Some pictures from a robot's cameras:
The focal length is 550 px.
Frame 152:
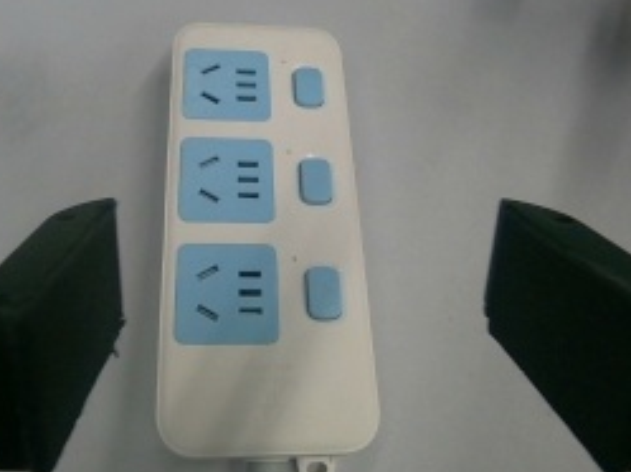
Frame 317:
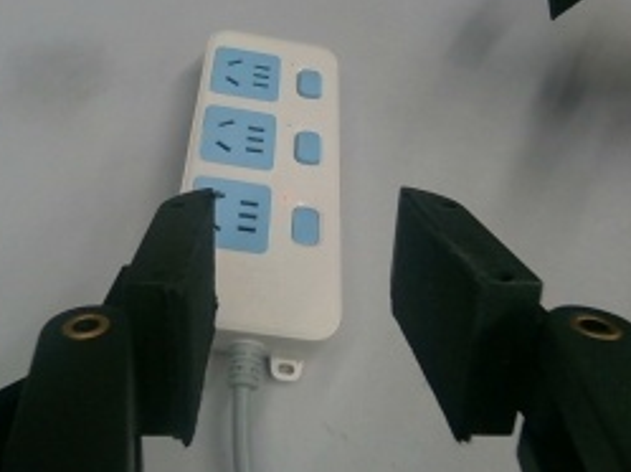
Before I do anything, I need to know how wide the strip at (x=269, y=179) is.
Approximately 2.7 inches.
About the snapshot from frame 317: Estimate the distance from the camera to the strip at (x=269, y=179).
I'd say 9.6 inches.
